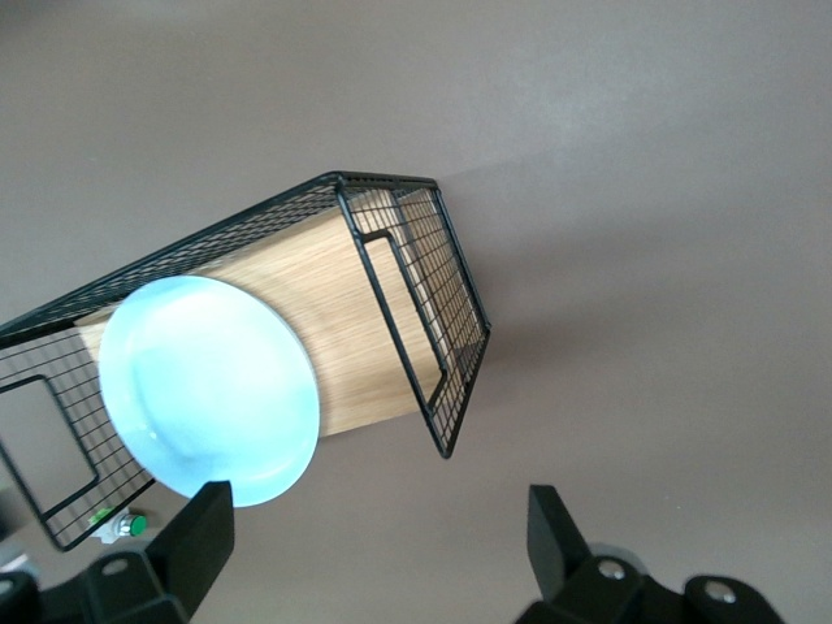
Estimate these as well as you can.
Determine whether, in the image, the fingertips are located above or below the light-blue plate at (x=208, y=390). below
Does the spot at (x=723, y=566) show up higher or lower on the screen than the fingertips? lower
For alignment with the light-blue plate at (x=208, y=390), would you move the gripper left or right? left
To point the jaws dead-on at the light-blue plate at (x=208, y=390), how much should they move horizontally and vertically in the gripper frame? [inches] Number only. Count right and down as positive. (-6.0, 1.0)
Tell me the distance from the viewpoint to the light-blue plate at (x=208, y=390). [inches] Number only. 15.4
